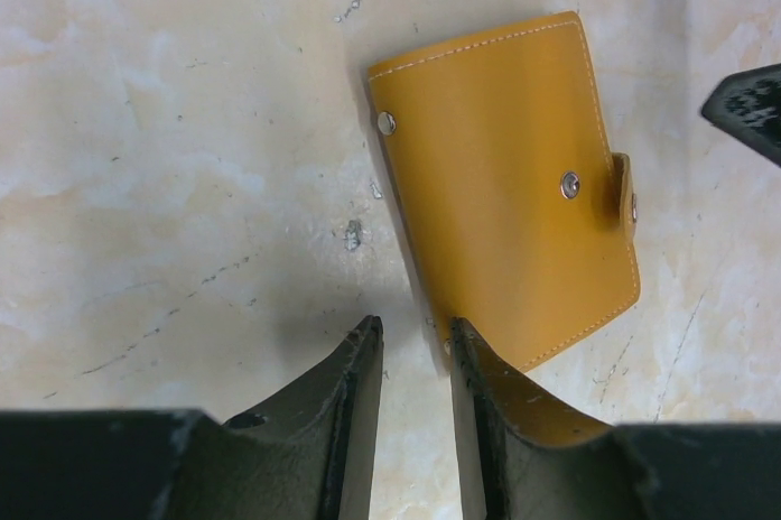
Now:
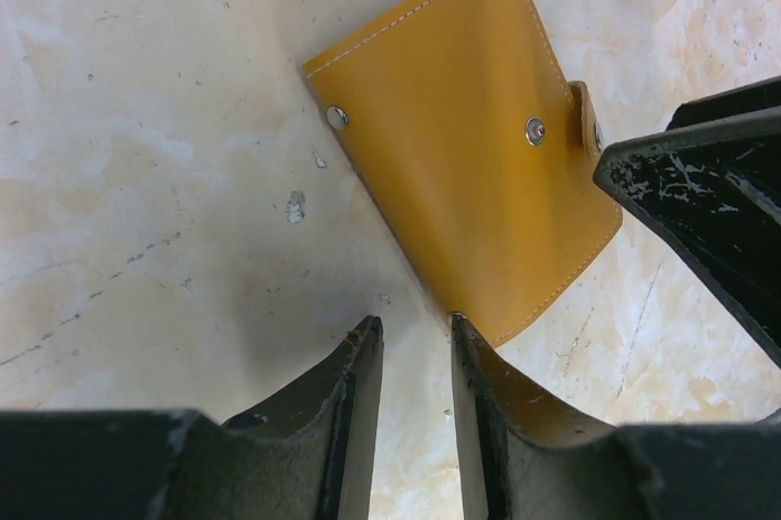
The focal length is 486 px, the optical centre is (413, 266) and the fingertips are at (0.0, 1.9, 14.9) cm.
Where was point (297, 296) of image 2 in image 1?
[349, 317]
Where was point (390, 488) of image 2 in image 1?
[426, 501]
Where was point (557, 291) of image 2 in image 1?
[597, 324]
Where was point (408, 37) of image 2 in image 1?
[463, 65]
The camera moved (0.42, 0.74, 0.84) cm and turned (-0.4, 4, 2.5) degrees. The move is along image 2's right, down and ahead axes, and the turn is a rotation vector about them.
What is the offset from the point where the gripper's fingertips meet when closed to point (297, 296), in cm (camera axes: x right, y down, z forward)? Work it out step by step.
Same point in image 1: (349, 317)
Lens distortion: small
Corrected for the turn = (349, 317) rotated by (0.4, -4, -2.5) degrees = (316, 318)
Parallax in y = 318 − 296 = 22 px
Pixels from centre = 318 − 266 = 52 px
Depth = (focal length × move down − pixels from centre × move ahead) / parallax = (486 × 0.74 − 52 × 0.84) / 22 = (359.64 − 43.68) / 22 = 315.96 / 22 = 14.4 cm
Right of the camera = (x − centre x) × depth / focal length = (297 − 413) × 14.4 / 486 = -3.4 cm
Down from the camera = (y − centre y) × depth / focal length = (296 − 266) × 14.4 / 486 = 0.9 cm
Offset = (right, down, depth) − fingertips = (-3.4, 0.9, 14.4) − (0.0, 1.9, 14.9) = (-3.4, -1.0, -0.5) cm
If I closed now, would that point be between the fingertips? maybe
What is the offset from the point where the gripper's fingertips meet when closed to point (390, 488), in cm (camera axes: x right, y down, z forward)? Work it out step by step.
Same point in image 1: (426, 501)
Lens distortion: small, but there's too little parallax to triangulate reliably
Estimated depth ≈ 16.5 cm
Right of the camera = (x − centre x) × depth / focal length = (390 − 413) × 16.5 / 486 = -0.8 cm
Down from the camera = (y − centre y) × depth / focal length = (488 − 266) × 16.5 / 486 = 7.5 cm
Offset = (right, down, depth) − fingertips = (-0.8, 7.5, 16.5) − (0.0, 1.9, 14.9) = (-0.8, 5.6, 1.6) cm
If I closed now, would that point be between the fingertips? no
